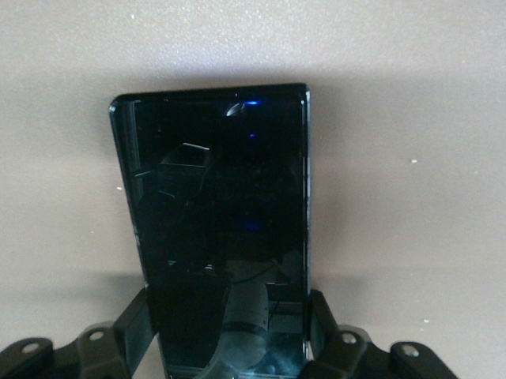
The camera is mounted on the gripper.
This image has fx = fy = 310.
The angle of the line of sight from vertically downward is 21 degrees.
